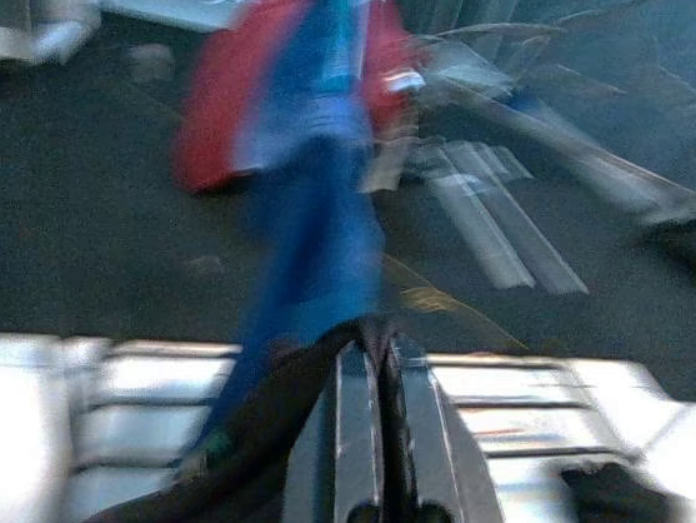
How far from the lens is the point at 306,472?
76 millimetres

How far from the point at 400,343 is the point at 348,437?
0.094 ft

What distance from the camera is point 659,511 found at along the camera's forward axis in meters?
0.96

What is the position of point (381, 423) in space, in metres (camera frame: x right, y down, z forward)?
(0.006, 0.027, 0.086)

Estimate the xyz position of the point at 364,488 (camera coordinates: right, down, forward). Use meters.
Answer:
(0.002, 0.032, 0.071)

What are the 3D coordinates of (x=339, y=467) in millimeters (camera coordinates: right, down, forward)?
(-1, 30, 74)

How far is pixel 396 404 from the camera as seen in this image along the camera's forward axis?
0.09 m

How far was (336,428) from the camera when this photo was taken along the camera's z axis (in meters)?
0.08

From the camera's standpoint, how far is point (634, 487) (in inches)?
38.96

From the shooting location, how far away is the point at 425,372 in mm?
95

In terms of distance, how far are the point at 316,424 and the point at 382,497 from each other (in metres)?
0.02

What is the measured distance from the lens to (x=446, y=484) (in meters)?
0.07

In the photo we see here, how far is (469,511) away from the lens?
0.07m

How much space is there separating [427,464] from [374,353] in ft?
0.10

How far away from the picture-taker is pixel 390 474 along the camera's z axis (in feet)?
0.27
